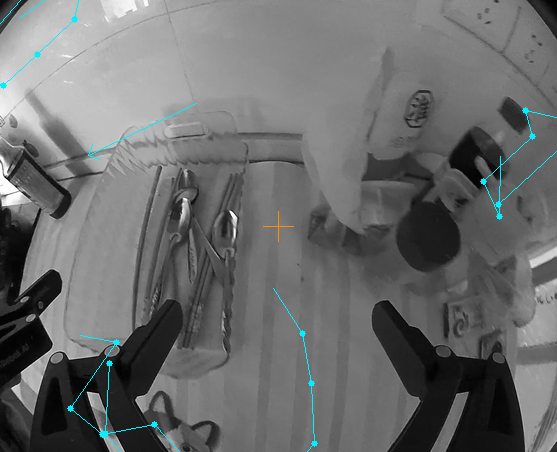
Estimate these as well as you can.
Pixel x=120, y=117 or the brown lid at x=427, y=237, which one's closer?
the brown lid at x=427, y=237

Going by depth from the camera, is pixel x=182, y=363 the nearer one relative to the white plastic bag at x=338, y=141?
nope

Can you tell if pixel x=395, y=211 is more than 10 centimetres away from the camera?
yep

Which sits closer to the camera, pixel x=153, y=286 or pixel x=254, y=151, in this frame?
pixel x=153, y=286

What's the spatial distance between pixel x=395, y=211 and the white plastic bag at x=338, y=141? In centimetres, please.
8.4 centimetres

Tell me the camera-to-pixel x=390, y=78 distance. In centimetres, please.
14.8 centimetres

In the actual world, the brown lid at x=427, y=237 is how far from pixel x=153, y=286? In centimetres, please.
30.2 centimetres

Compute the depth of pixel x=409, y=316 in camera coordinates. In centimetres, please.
23.5 centimetres

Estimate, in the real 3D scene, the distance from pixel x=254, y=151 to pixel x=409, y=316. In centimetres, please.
30.3 centimetres

